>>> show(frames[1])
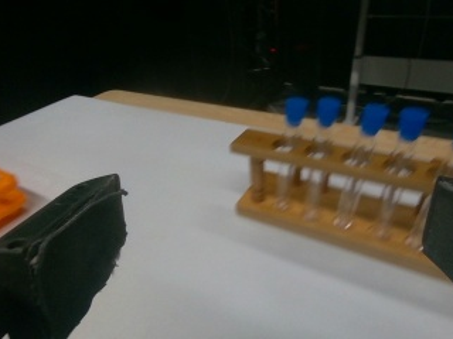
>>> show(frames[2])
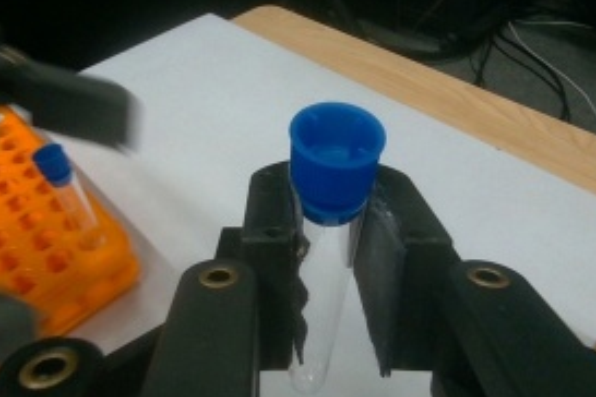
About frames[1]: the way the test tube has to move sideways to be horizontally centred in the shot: left.
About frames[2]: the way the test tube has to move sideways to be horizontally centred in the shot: right.
